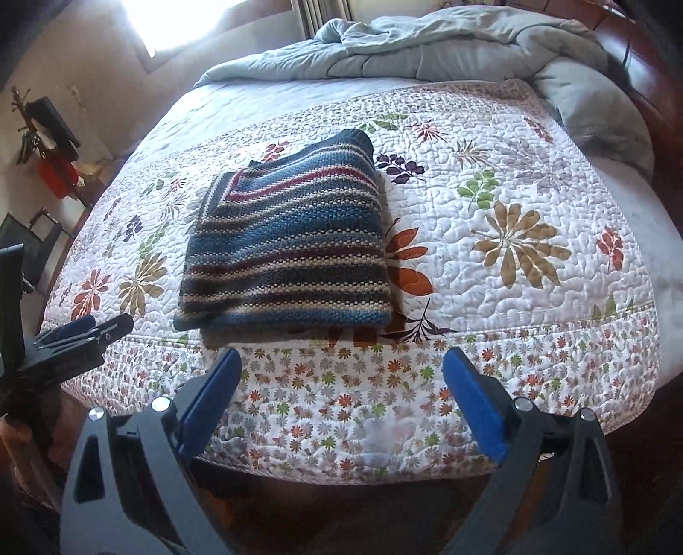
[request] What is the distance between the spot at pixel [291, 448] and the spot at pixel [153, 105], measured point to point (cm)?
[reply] Around 269.3 centimeters.
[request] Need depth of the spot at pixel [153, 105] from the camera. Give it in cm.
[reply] Around 146.8 centimeters.
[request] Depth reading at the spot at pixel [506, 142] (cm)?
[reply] Around 37.6 centimeters.
